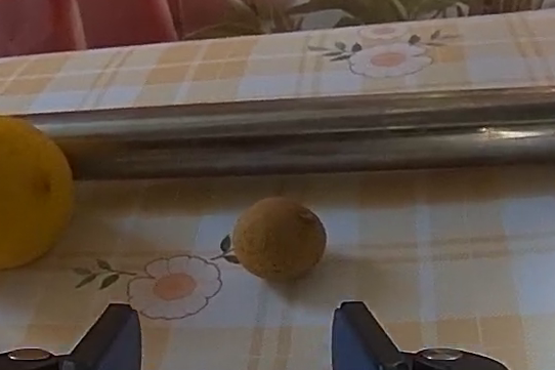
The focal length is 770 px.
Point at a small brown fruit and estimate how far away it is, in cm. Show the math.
Location: (280, 236)
Opposite edges: (240, 216), (320, 263)
Span in pixels = √((320 - 240)² + (263 - 216)²) = 93 px
Physical span ≈ 2.9 cm
Depth = focal length · physical span / span in pixels = 770 · 2.9 / 93 = 24.0 cm
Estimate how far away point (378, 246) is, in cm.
24.7
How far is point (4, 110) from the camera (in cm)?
37.6
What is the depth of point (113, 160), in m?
0.290
